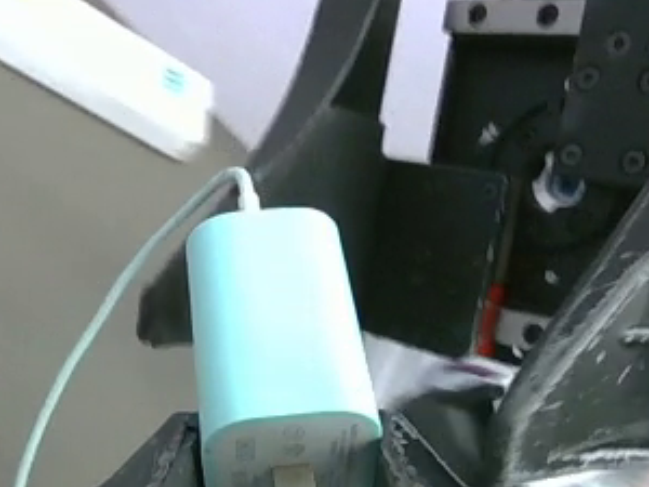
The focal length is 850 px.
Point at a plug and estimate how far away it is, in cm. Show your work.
Pixel: (286, 399)
Opposite edges: (200, 410), (372, 397)
Size in the image = √((372 - 200)² + (410 - 397)²) = 172 px
Physical size ≈ 2.6 cm
Distance from the camera = focal length · physical size / size in the image = 850 · 2.6 / 172 = 12.8 cm
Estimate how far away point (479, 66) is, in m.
0.235
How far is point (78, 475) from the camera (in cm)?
47.3
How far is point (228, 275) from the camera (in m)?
0.139
